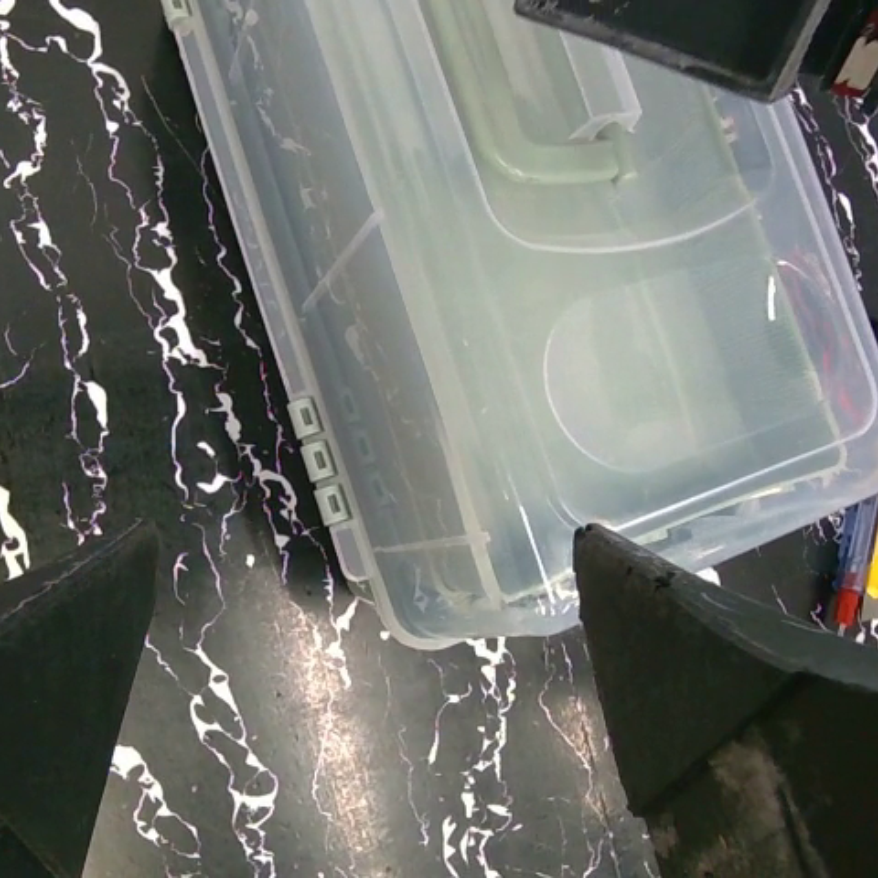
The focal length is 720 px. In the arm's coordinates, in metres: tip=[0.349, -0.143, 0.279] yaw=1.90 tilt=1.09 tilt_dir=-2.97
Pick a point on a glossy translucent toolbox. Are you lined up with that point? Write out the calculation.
Glossy translucent toolbox: at (555, 282)
Spot straight below the gripper: (227, 569)
Error right in the picture ≈ 0.086 m
Error up in the picture ≈ 0.094 m
Picture right, in the arm's axes = (cos(yaw), sin(yaw)) = (cos(1.90), sin(1.90)) = (-0.323, 0.946)
Picture up, in the arm's axes = (-sin(yaw), cos(yaw)) = (-0.946, -0.323)
Move = error right × picture right + error up × picture up = 0.086 × (-0.323, 0.946) + 0.094 × (-0.946, -0.323) = (-0.117, 0.051) m
Goal = tip + move = (0.349, -0.143) + (-0.117, 0.051) = (0.232, -0.092) m
Length of the move = √((-0.117)² + 0.051²) = 0.128 m
Lined up (within 0.02 m)? 0.128 ≥ 0.02, so no
